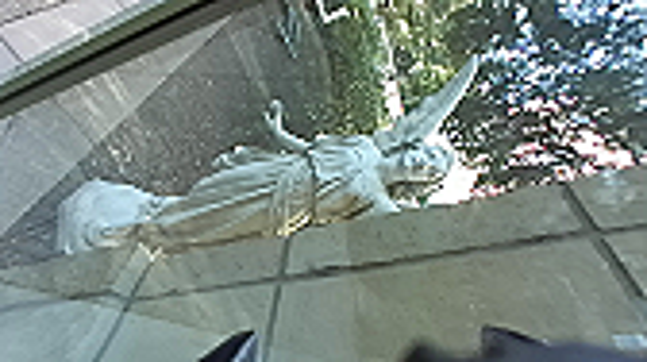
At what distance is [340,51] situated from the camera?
506 millimetres

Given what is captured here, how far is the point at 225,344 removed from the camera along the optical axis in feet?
0.38

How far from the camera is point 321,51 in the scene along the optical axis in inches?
20.20

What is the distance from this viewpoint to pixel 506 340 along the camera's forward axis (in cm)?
9.8

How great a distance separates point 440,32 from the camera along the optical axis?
50.0cm
